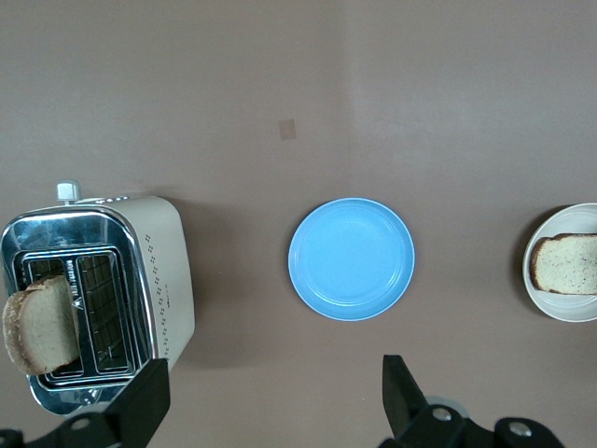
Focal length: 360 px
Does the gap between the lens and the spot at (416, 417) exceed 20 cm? No
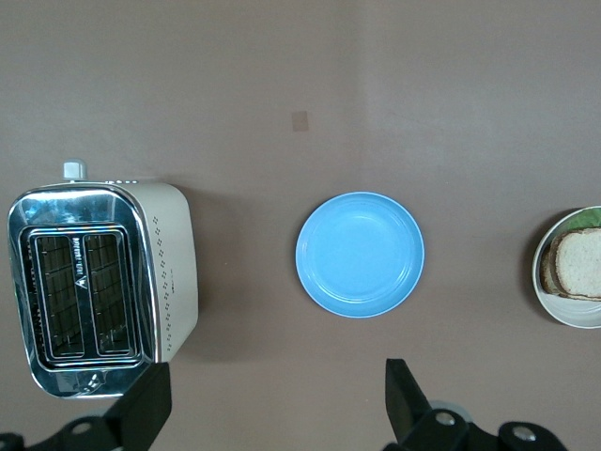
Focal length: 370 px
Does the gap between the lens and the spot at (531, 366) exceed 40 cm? Yes
